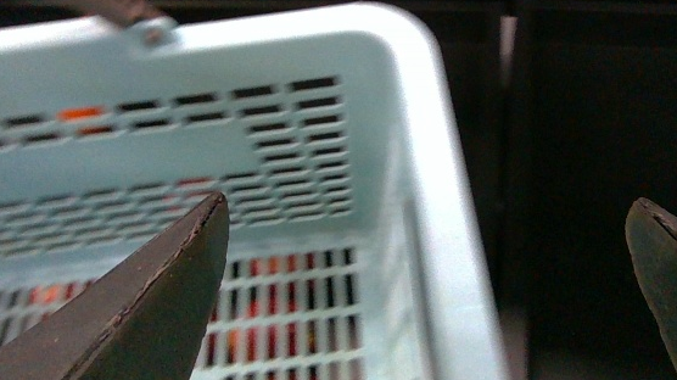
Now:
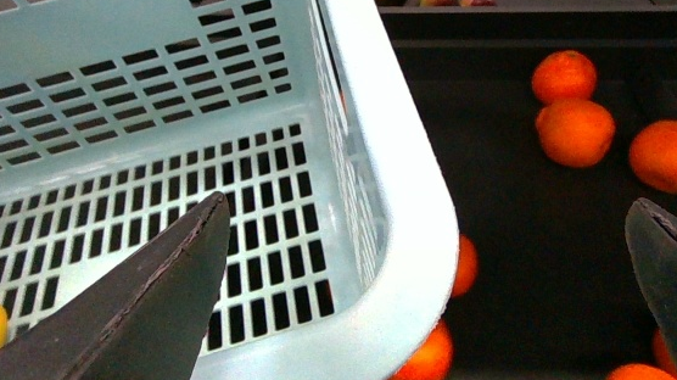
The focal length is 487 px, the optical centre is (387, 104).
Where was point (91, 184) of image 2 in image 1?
hidden
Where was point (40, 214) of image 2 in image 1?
hidden
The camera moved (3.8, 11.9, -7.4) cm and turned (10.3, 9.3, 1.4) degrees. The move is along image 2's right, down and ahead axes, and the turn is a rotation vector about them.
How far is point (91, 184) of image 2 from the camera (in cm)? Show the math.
In image 1: hidden, so can't triangulate
Depth by eye ≈ 36.2 cm
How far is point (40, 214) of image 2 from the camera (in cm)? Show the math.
In image 1: hidden, so can't triangulate
Depth by eye ≈ 34.5 cm
